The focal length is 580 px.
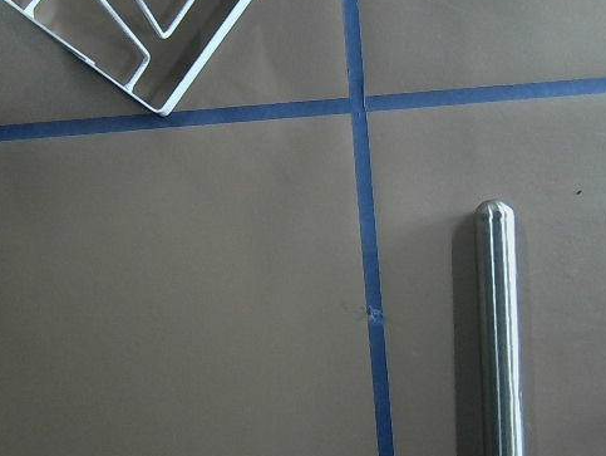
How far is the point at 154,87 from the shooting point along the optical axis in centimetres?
36.5

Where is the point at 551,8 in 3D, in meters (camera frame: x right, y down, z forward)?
(0.158, -0.139, 0.367)

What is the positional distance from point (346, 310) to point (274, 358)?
5.4 cm

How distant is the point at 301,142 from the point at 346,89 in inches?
1.72

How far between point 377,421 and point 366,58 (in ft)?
0.749

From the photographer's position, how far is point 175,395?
366 millimetres

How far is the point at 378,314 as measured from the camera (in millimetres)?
366

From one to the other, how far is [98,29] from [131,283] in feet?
0.521

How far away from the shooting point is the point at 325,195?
0.366 metres

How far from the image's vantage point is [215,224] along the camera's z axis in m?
0.366

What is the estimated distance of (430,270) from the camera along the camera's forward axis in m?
0.367

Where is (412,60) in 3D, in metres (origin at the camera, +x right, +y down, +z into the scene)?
(0.069, -0.105, 0.367)

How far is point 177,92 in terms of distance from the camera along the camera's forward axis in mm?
362

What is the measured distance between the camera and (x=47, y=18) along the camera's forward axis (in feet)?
1.192

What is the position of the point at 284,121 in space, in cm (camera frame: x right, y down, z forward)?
(-1.2, -6.7, 36.6)

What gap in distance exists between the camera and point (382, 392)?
36.6cm

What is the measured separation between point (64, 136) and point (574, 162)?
12.61 inches

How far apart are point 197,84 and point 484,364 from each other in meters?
0.248
